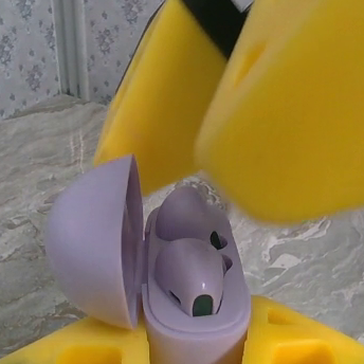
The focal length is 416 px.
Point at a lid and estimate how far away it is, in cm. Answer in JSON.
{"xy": [93, 239], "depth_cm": 6.5}
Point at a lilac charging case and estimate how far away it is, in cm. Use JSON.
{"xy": [196, 348], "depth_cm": 6.6}
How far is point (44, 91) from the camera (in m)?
0.788
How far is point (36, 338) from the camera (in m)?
0.344
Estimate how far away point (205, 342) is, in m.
0.065
